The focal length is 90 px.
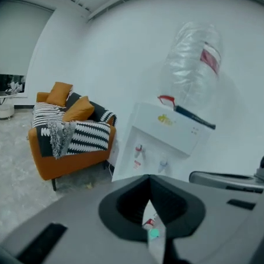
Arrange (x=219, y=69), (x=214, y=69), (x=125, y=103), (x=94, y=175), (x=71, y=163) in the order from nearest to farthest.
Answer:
(x=214, y=69), (x=219, y=69), (x=71, y=163), (x=125, y=103), (x=94, y=175)

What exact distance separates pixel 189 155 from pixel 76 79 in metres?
2.038

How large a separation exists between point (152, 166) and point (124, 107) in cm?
60.2

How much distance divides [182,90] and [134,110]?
198mm

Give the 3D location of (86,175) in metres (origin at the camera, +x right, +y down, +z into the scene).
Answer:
(-0.487, 0.448, 0.852)

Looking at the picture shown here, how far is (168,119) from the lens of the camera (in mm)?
268

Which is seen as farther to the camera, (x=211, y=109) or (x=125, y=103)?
(x=125, y=103)

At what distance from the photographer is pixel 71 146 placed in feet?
1.741

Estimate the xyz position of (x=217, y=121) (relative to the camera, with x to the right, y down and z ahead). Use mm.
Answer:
(505, -64, 373)

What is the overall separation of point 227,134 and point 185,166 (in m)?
0.397

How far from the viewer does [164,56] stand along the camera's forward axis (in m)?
0.539

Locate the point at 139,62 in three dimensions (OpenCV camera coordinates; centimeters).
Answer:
(4.5, -62.4, 66.7)

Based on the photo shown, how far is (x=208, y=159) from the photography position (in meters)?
0.415

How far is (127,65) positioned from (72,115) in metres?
0.677

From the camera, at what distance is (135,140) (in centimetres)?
37.2

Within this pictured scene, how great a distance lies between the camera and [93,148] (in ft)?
2.217

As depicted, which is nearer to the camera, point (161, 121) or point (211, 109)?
point (161, 121)

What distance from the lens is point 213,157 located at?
394 millimetres

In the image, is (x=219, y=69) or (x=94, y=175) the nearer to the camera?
(x=219, y=69)

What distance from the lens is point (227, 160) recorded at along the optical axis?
0.336 metres

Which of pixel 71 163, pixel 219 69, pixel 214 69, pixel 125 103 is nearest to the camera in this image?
pixel 214 69

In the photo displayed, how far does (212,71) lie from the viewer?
20.7cm

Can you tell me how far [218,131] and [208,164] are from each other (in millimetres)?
225
